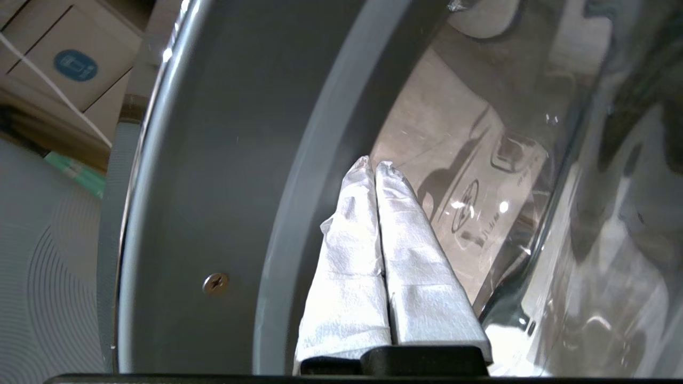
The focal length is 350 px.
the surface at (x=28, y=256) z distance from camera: 39.4 inches.
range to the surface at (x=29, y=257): 39.4 inches.
